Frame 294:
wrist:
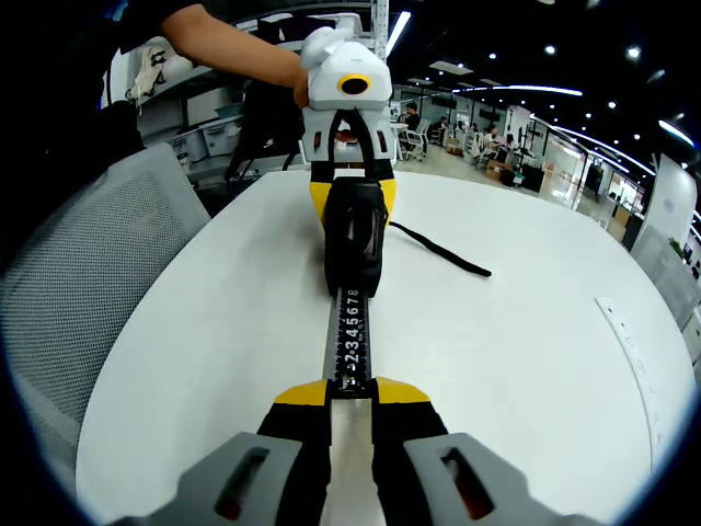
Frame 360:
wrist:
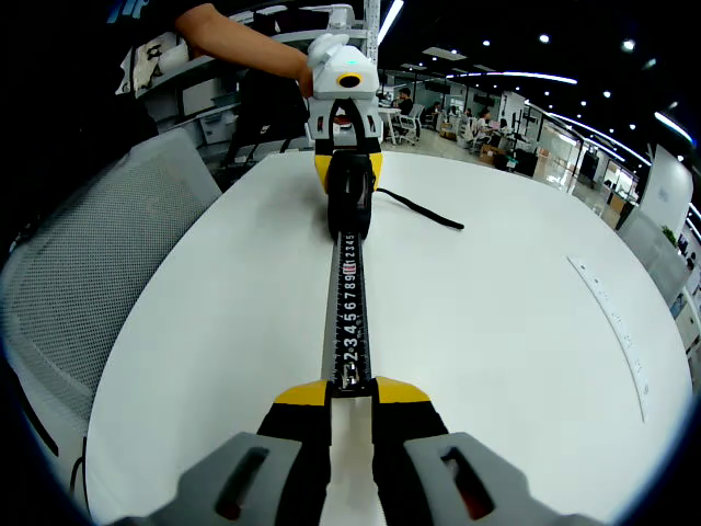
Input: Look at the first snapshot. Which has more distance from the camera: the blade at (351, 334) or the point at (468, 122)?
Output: The point at (468, 122)
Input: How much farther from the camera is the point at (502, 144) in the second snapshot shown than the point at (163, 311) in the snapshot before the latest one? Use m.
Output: 3.158 m
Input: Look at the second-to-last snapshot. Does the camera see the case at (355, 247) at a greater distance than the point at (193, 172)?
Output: No
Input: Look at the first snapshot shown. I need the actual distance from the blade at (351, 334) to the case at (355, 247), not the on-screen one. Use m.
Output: 0.060 m
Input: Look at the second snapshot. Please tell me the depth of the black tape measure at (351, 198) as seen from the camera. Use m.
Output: 0.215 m
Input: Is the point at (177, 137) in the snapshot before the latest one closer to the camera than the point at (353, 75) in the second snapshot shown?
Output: No
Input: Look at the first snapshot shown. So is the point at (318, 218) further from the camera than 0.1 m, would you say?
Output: Yes
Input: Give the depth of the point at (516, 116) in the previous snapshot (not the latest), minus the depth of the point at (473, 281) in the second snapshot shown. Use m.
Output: 3.409 m
